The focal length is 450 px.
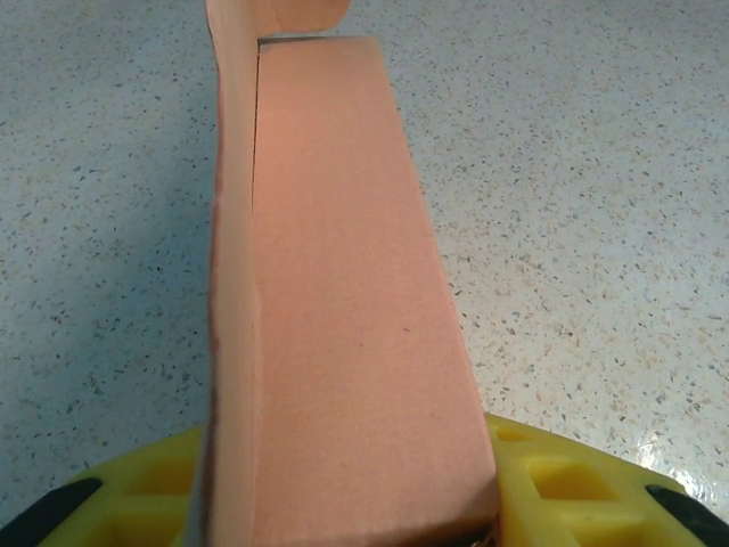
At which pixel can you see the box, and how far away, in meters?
[341,285], 0.085 meters

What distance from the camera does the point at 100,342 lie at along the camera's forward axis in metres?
0.20

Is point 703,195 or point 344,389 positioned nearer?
point 344,389

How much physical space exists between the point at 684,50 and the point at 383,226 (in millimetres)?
377

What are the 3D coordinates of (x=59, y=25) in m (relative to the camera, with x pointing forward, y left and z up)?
(0.332, 0.230, 0.187)

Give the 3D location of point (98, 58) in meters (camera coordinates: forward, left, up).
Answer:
(0.311, 0.189, 0.152)

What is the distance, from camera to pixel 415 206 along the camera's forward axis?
0.10 meters

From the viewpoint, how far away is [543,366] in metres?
0.20

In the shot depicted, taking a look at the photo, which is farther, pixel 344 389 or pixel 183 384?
pixel 183 384

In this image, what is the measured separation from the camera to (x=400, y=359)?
3.00 inches

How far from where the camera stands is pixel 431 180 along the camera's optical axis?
10.09 inches

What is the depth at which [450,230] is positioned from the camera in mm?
237

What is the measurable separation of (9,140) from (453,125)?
0.27 meters

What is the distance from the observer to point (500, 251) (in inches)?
9.08

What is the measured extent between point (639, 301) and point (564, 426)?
80 millimetres

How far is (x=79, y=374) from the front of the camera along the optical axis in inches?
7.46

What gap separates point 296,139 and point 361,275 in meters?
0.04
